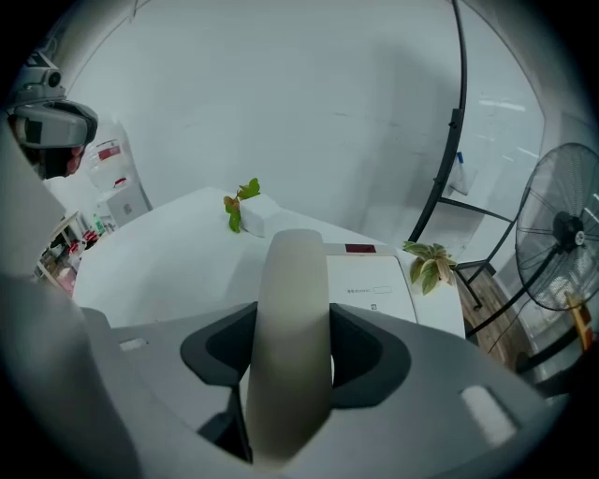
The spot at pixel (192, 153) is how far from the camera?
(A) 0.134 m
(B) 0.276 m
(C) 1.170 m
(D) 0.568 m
D

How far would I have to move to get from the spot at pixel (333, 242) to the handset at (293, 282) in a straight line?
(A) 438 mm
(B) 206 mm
B

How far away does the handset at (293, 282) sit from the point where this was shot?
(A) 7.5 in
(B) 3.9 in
B

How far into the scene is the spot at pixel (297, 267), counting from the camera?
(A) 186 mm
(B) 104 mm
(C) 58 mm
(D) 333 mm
B

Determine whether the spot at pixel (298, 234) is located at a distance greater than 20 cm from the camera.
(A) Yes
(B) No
B

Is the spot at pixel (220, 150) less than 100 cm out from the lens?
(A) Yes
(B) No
A

